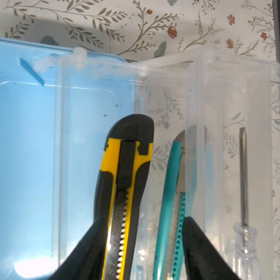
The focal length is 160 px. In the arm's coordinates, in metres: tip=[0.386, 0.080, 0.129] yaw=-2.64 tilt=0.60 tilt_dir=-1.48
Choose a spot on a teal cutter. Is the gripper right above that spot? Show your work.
Teal cutter: at (168, 194)
Spot straight below the gripper: (134, 208)
Offset right in the image ≈ 0.031 m
Offset up in the image ≈ 0.008 m
Image right, in the arm's axes = (cos(yaw), sin(yaw)) = (cos(-2.64), sin(-2.64)) = (-0.877, -0.481)
Image up, in the arm's axes = (-sin(yaw), cos(yaw)) = (0.481, -0.877)
Move = offset right × image right + offset up × image up = 0.031 × (-0.877, -0.481) + 0.008 × (0.481, -0.877) = (-0.023, -0.022) m
Goal = tip + move = (0.386, 0.080) + (-0.023, -0.022) = (0.363, 0.058) m
Length of the move = √((-0.023)² + (-0.022)²) = 0.032 m
Lined up (within 0.02 m)? 0.032 ≥ 0.02, so no
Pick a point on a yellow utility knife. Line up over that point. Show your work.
Yellow utility knife: at (123, 170)
Spot straight below the gripper: (134, 208)
Offset right in the image ≈ -0.008 m
Offset up in the image ≈ 0.029 m
Image right, in the arm's axes = (cos(yaw), sin(yaw)) = (cos(-2.64), sin(-2.64)) = (-0.877, -0.481)
Image up, in the arm's axes = (-sin(yaw), cos(yaw)) = (0.481, -0.877)
Move = offset right × image right + offset up × image up = -0.008 × (-0.877, -0.481) + 0.029 × (0.481, -0.877) = (0.021, -0.022) m
Goal = tip + move = (0.386, 0.080) + (0.021, -0.022) = (0.407, 0.058) m
Length of the move = √(0.021² + (-0.022)²) = 0.030 m
Lined up to begin with (within 0.02 m)? 0.030 ≥ 0.02, so no
